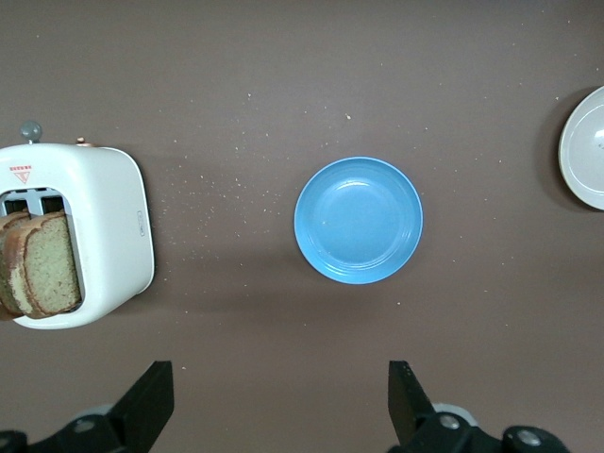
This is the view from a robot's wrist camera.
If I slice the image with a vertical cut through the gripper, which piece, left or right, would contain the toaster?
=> Left.
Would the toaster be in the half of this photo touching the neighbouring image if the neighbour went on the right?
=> No.
